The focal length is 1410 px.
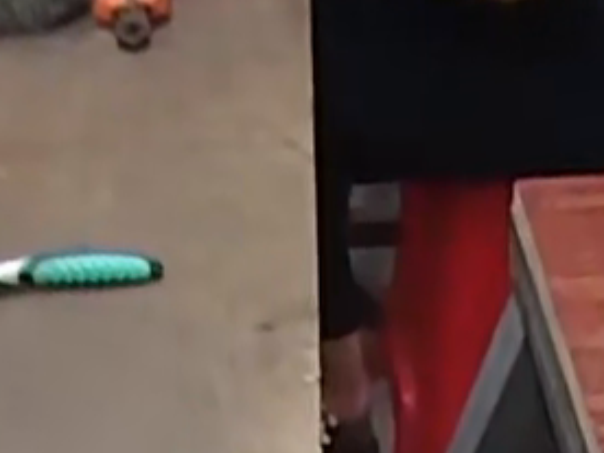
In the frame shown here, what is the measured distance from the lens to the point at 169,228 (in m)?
0.738

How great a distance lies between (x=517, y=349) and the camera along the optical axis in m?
0.867

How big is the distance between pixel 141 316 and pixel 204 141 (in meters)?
0.165

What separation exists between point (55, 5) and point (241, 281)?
1.193 ft

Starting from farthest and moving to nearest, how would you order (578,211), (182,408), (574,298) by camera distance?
1. (578,211)
2. (574,298)
3. (182,408)

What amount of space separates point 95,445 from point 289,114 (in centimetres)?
31.3

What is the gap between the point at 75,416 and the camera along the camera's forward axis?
0.600 meters

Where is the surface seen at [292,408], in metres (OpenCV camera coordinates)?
(-0.005, 0.076, 0.606)

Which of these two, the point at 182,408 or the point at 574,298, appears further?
the point at 574,298

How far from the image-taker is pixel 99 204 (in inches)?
29.72

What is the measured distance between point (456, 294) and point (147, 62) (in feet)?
1.966

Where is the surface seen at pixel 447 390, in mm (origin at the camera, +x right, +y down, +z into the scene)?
(147, 166, 1476)

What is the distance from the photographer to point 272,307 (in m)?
0.671

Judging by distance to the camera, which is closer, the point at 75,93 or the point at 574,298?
the point at 574,298

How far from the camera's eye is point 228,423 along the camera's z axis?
595 millimetres

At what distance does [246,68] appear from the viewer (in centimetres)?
90.9

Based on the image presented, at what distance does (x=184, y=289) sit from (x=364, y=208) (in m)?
1.170

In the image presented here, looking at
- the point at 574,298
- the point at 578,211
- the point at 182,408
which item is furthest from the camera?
the point at 578,211

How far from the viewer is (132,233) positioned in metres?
0.746

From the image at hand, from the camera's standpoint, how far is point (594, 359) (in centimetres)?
69.5

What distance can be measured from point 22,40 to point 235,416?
465 millimetres

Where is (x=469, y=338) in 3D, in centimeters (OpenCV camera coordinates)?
(16.4, 10.9, 142.2)
